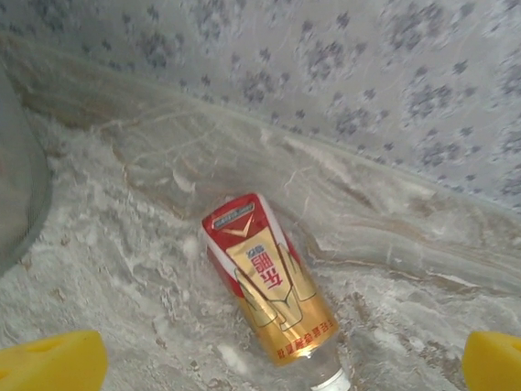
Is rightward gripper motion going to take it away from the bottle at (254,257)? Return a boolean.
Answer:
true
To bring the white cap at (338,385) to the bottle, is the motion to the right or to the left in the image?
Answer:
left
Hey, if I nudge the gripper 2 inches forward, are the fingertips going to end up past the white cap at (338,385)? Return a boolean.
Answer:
false
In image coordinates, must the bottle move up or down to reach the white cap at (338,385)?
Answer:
down
